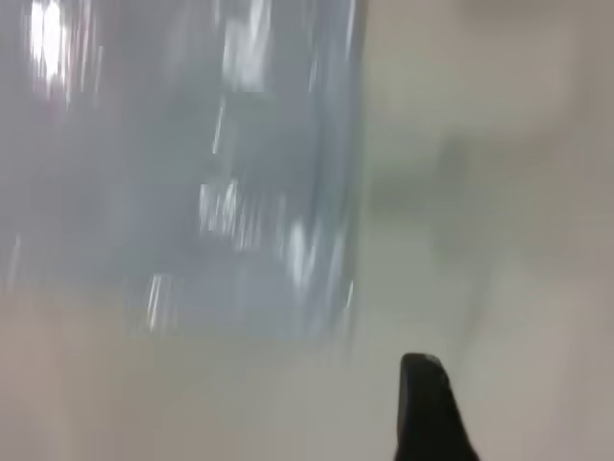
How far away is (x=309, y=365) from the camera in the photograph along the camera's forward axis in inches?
11.14

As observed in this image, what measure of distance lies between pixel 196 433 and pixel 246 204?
0.464ft

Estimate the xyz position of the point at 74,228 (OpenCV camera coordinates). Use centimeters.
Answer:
(-10.6, -0.3, 27.5)

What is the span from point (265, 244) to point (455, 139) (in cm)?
9.2

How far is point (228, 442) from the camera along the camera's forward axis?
0.314 meters

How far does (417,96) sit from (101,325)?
192 mm

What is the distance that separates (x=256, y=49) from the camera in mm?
223

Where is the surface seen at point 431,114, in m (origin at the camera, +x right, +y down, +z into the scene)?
(0.048, -0.045, 0.219)

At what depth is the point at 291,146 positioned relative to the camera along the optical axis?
0.236 meters

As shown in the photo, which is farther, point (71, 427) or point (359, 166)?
point (71, 427)

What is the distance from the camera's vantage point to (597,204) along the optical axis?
220 millimetres

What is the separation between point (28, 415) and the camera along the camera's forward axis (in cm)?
33.8

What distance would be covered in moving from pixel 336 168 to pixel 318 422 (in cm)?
13.6

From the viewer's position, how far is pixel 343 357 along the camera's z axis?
27.6 centimetres

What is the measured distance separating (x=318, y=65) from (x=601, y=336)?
0.524 ft

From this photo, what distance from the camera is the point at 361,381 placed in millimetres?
281

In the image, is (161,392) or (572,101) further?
(161,392)

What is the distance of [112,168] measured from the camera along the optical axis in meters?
0.257

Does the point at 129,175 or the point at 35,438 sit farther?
the point at 35,438

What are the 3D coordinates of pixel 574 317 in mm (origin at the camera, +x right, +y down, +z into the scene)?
(112, 34, 242)

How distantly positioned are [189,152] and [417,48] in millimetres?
101
